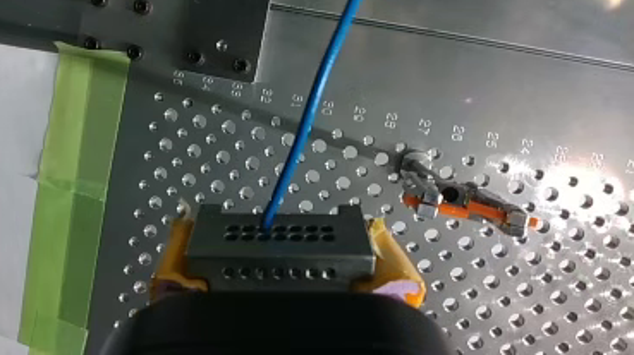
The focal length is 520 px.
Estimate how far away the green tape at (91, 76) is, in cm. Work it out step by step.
Actual span ≈ 4.9 cm
Opposite edges: (37, 196), (103, 206)
Span in pixels = √((103 − 37)² + (206 − 196)²) = 67 px
Depth = focal length × actual span / span in pixels = 520 × 4.9 / 67 = 38.0 cm
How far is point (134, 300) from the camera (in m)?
0.357
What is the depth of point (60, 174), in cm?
35.7
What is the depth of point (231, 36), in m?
0.326
